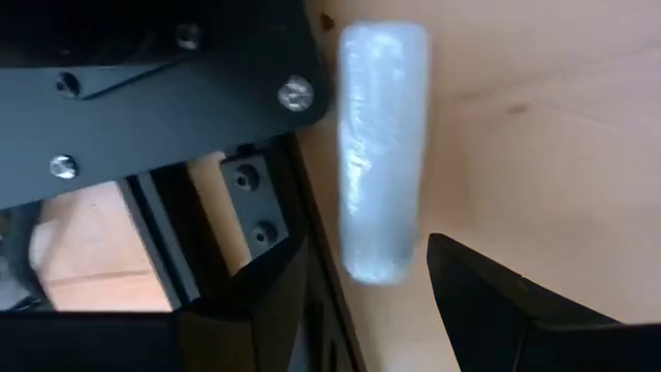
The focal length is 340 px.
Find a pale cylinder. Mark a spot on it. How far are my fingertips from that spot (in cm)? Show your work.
Where the fingertips would meet: pixel (364, 248), depth ≈ 11.0 cm
Pale cylinder: pixel (381, 155), depth ≈ 11.0 cm
Ahead = object depth - fingertip depth = 11.0 - 11.0 = 0.0 cm
Right of the fingertips ≈ 0.6 cm
Down from the fingertips ≈ -3.0 cm
Total distance = sqrt(ahead^2 + right^2 + down^2) = sqrt(0.0^2 + 0.6^2 + (-3.0)^2) = 3.1 cm
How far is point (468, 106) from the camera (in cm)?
10.8
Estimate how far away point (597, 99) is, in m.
0.097
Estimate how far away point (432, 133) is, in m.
0.114
